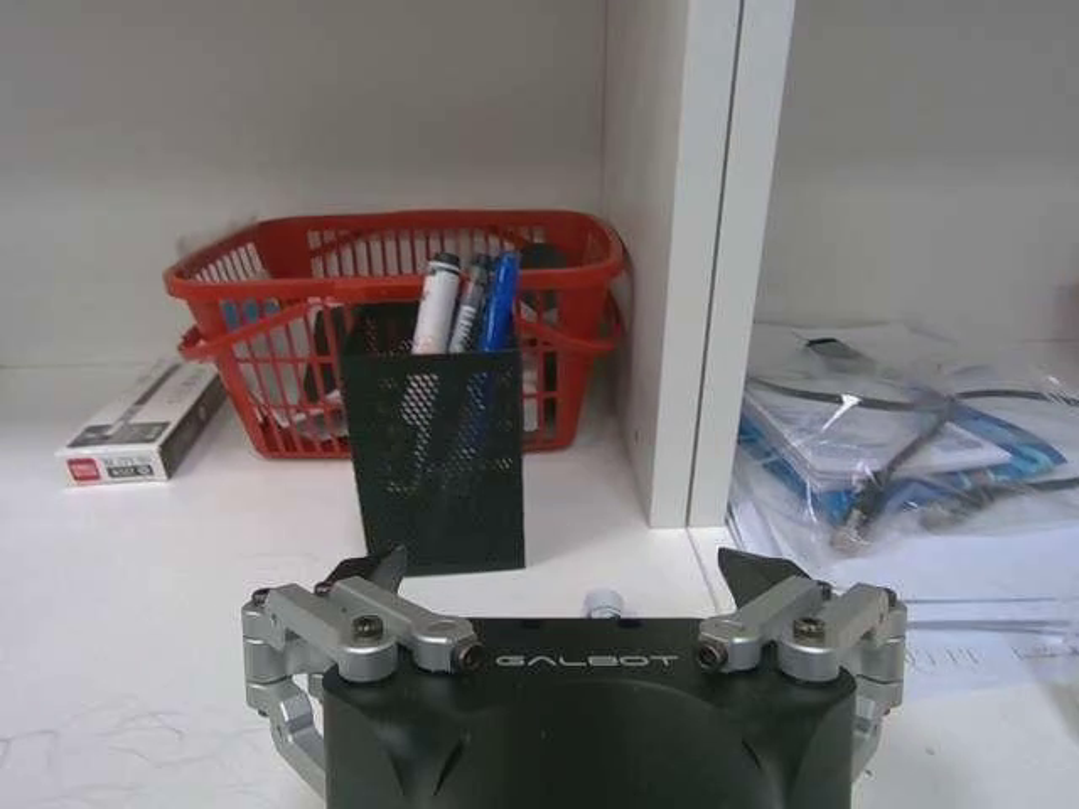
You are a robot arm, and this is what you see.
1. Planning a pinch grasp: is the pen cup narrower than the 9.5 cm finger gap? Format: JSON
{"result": true}
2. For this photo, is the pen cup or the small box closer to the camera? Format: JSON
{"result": "pen cup"}
